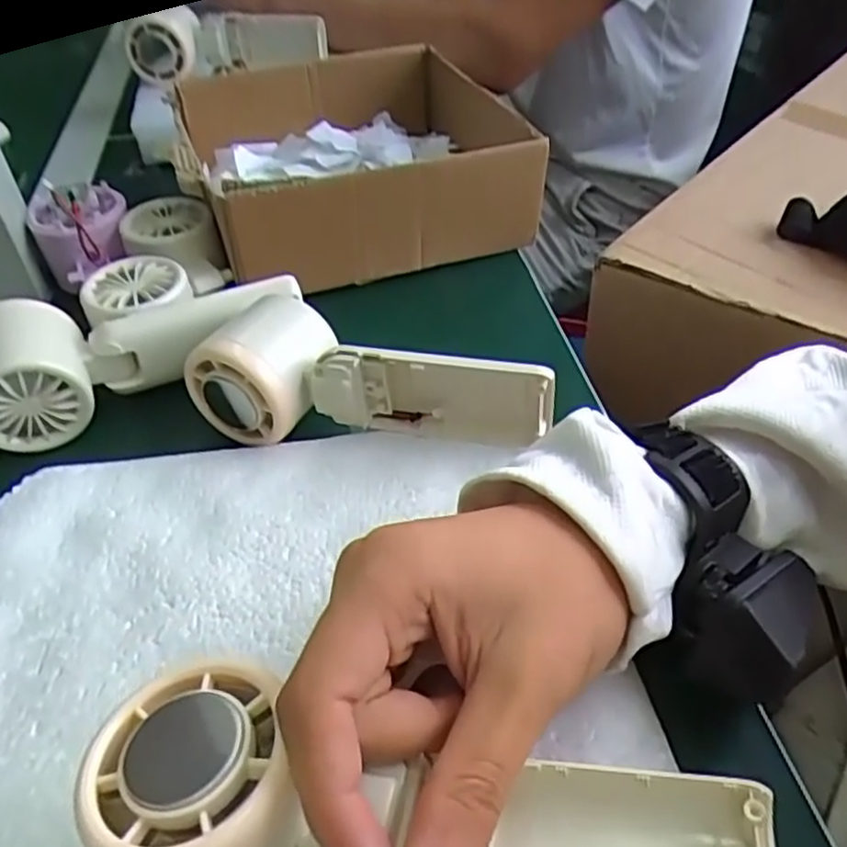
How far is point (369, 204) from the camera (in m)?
0.47
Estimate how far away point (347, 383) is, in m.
0.31
